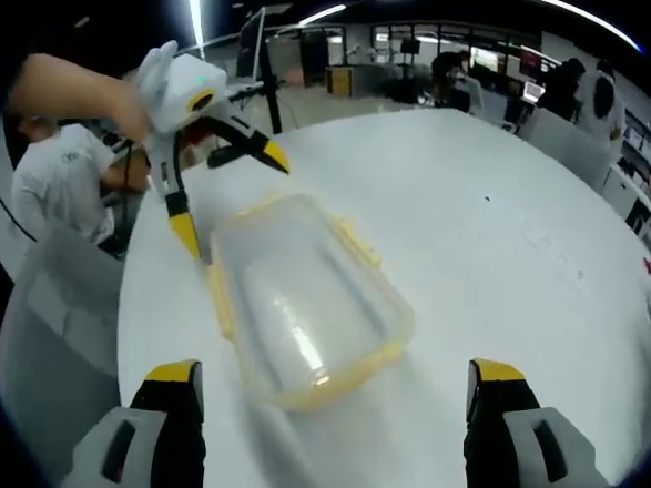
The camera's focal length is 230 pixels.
nearer to lens (point (356,216) / point (488,263)):
point (488,263)
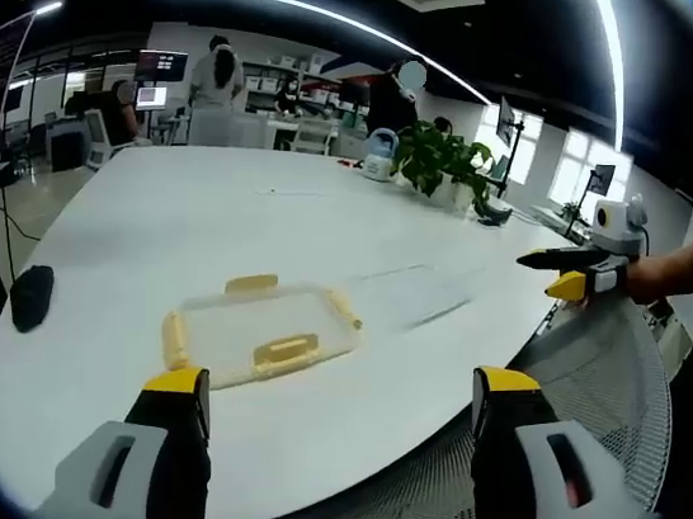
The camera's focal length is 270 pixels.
nearer to lens (point (551,161) / point (206,297)):
point (206,297)
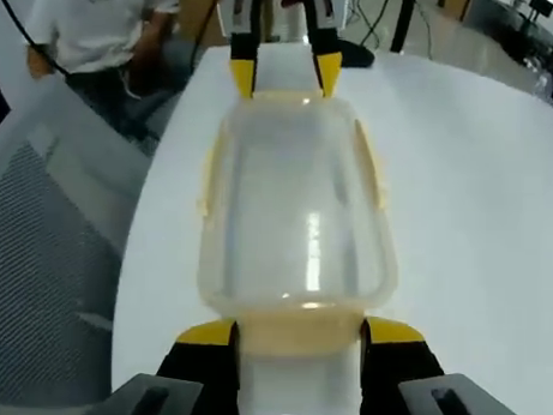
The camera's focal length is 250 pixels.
nearer to lens (point (245,289) / point (386,157)):
point (245,289)
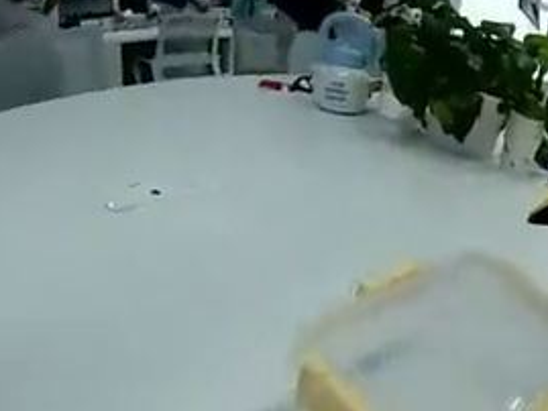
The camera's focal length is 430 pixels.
nearer to lens (point (29,131) / point (190,399)):
point (190,399)
